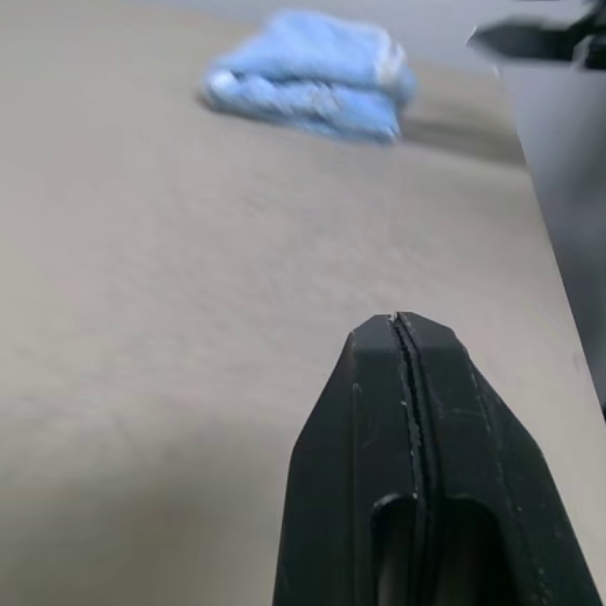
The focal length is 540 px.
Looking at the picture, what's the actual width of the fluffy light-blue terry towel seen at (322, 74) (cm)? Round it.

Something like 14 centimetres.

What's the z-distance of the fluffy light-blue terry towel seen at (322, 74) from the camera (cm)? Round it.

I'd say 40 centimetres.

